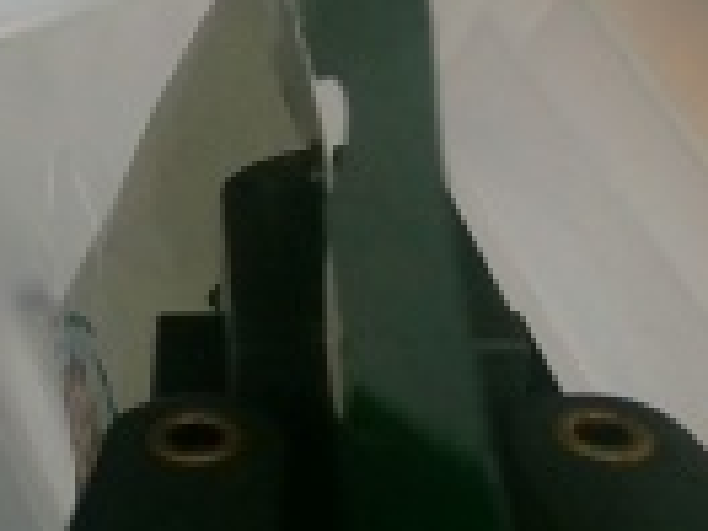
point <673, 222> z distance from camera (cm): 26.5
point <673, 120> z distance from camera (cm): 26.3
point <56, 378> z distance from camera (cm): 26.4
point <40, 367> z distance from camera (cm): 26.5
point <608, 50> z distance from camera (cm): 27.7
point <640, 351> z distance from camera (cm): 26.1
